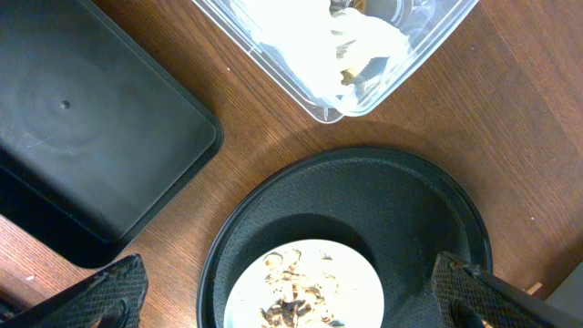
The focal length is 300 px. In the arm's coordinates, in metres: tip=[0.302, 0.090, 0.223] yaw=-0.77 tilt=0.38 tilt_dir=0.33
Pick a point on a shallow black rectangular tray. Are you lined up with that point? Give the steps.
Shallow black rectangular tray: at (110, 135)
Going straight down, the gripper lands at: (254, 170)
Gap right in the image ~ -0.142 m
Gap up in the image ~ 0.038 m
Image right, in the arm's axes = (cos(yaw), sin(yaw)) = (cos(-0.77), sin(-0.77)) = (0.718, -0.696)
Image up, in the arm's axes = (-sin(yaw), cos(yaw)) = (0.696, 0.718)
Move = gap right * image right + gap up * image up = -0.142 * (0.718, -0.696) + 0.038 * (0.696, 0.718) = (-0.076, 0.126) m
New position = tip + move = (0.302, 0.090) + (-0.076, 0.126) = (0.226, 0.216) m
Length of the move = sqrt((-0.076)**2 + 0.126**2) = 0.147 m
Lined up (within 0.02 m)? 0.147 >= 0.02, so no
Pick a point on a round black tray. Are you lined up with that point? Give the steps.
Round black tray: at (369, 199)
Going straight down, the gripper lands at: (254, 170)
Gap right in the image ~ 0.135 m
Gap up in the image ~ -0.035 m
Image right, in the arm's axes = (cos(yaw), sin(yaw)) = (cos(-0.77), sin(-0.77)) = (0.718, -0.696)
Image up, in the arm's axes = (-sin(yaw), cos(yaw)) = (0.696, 0.718)
Move = gap right * image right + gap up * image up = 0.135 * (0.718, -0.696) + (-0.035) * (0.696, 0.718) = (0.073, -0.119) m
New position = tip + move = (0.302, 0.090) + (0.073, -0.119) = (0.375, -0.029) m
Length of the move = sqrt(0.073**2 + (-0.119)**2) = 0.140 m
Lined up (within 0.02 m)? 0.140 >= 0.02, so no
